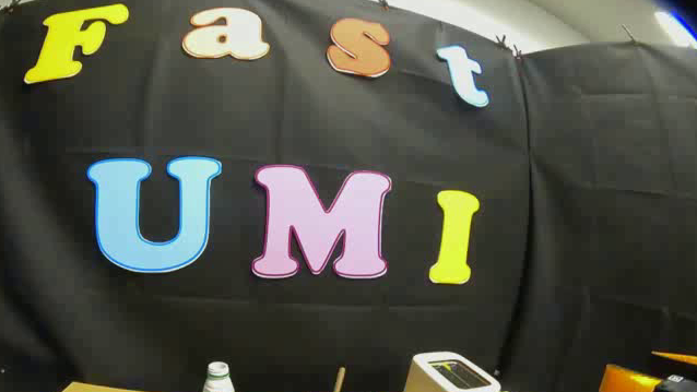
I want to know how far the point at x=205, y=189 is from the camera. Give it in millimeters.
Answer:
about 809 millimeters
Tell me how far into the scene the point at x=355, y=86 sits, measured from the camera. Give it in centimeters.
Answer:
about 97.9 centimeters
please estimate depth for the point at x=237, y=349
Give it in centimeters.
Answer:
about 77.9 centimeters
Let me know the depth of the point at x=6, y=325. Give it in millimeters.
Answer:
about 502 millimeters
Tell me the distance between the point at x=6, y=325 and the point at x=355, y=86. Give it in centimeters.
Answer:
about 122.3 centimeters
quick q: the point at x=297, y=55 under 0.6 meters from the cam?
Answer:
no
